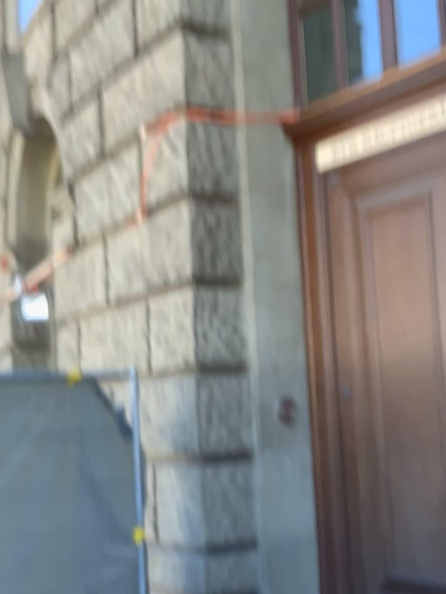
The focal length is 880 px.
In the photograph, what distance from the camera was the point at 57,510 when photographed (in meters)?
4.78

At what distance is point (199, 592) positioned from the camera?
4.88m

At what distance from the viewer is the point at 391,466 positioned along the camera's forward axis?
190 inches

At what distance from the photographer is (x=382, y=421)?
16.0 feet

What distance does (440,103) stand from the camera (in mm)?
4654

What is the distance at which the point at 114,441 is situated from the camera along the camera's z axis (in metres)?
4.93

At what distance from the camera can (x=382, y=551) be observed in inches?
191

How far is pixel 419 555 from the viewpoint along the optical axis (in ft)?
15.3

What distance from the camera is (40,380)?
473 centimetres
